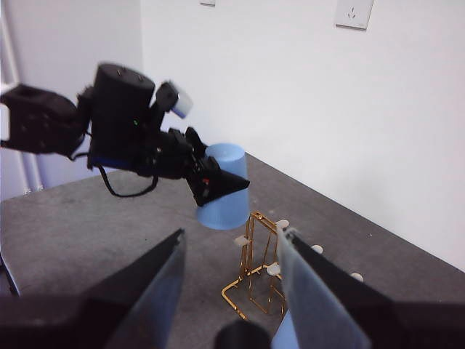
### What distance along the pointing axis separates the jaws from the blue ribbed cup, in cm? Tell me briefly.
Approximately 31.2 centimeters.

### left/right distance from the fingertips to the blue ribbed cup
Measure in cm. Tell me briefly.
1.6 centimeters left, approximately.

